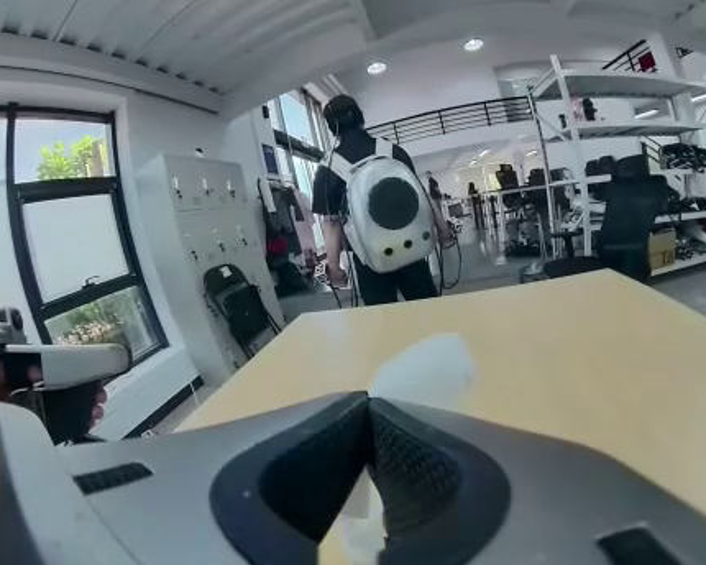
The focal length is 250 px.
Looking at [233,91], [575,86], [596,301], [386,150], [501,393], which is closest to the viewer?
[501,393]

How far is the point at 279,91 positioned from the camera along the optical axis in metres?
2.144

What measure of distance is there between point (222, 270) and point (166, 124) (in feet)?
4.969

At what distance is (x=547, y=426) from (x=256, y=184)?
334.9 cm

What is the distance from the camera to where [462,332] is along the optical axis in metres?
0.483

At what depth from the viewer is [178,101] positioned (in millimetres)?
1818

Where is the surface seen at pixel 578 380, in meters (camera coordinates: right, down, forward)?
(0.319, 0.144, 0.263)

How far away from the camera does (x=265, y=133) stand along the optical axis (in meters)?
3.156

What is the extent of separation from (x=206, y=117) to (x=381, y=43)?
1.939 meters

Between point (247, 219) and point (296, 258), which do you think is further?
point (296, 258)

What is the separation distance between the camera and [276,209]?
2911 mm

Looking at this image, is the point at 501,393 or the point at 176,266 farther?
the point at 176,266

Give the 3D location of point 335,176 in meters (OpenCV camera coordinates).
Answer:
(-0.081, -0.468, 1.050)

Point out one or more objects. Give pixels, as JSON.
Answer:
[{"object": "tissue", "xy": [421, 368]}]

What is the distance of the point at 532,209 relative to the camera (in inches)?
137.02

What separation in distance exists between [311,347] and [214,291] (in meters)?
1.419

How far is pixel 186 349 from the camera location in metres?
1.856

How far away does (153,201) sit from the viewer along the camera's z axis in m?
1.512
